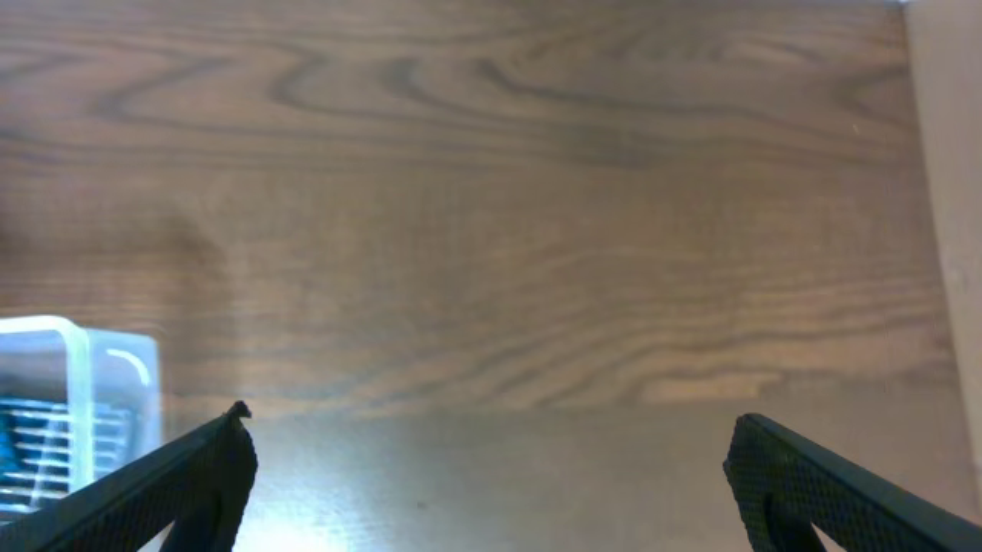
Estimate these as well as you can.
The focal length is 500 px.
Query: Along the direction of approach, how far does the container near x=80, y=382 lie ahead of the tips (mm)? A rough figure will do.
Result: About 152 mm.
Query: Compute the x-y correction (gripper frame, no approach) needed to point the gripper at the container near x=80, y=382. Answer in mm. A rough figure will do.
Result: You'd move 228 mm left and 99 mm down.
